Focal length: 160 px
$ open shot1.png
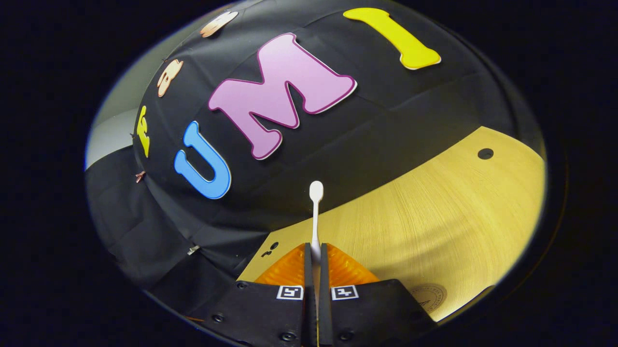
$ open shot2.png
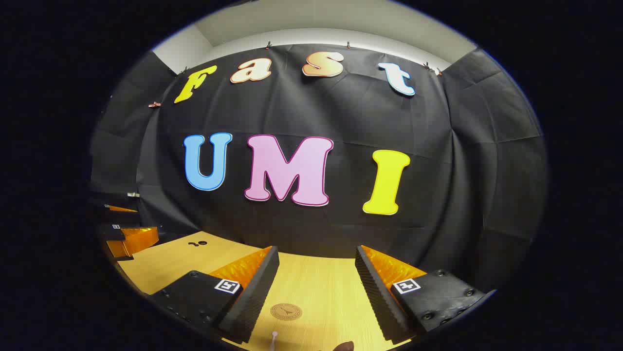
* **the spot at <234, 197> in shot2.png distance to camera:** 67.0 centimetres
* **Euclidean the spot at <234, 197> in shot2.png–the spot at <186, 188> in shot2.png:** 35.0 centimetres
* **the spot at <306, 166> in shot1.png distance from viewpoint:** 47.3 centimetres
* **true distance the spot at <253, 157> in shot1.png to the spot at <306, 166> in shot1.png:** 17.6 centimetres
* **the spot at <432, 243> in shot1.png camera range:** 19.0 centimetres
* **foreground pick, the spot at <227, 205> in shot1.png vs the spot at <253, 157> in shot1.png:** The spot at <253, 157> in shot1.png
